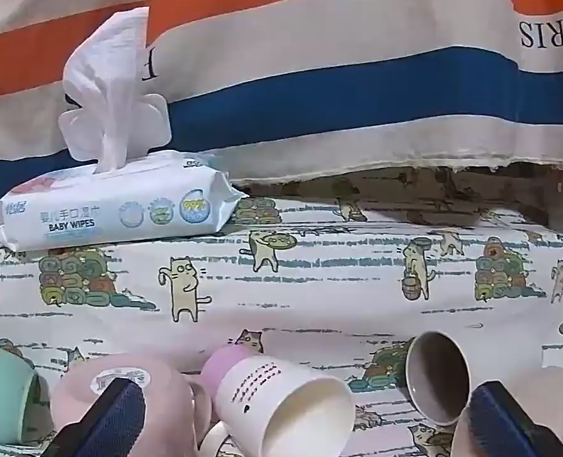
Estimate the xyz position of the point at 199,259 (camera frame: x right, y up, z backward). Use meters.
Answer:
(-0.064, -0.024, -0.299)

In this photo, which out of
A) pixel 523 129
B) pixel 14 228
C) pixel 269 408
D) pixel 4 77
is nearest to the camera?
pixel 269 408

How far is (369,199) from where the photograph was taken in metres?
0.466

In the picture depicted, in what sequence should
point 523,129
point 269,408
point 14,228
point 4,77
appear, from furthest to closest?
point 523,129 → point 4,77 → point 14,228 → point 269,408

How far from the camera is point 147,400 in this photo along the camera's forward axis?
0.571 feet

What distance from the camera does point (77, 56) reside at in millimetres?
265

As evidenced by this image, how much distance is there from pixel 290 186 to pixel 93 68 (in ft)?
0.879

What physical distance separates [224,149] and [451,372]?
0.308 metres

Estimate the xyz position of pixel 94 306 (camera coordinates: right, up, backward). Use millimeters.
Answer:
(-157, -62, -292)

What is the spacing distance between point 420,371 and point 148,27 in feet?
1.392

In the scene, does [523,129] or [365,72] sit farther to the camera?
[523,129]

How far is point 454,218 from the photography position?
415 mm

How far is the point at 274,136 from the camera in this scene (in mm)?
375

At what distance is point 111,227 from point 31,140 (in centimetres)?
16.7

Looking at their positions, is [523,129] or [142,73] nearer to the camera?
[142,73]

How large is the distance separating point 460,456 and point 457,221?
0.872 ft

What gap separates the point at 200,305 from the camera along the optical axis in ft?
0.962

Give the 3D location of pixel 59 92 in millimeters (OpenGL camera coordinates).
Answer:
(-219, 140, -322)

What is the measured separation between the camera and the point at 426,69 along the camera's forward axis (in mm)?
316

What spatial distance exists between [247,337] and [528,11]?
0.482 metres

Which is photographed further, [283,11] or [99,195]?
[283,11]

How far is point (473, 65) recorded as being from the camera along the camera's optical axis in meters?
0.292

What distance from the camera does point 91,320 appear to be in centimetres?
29.2
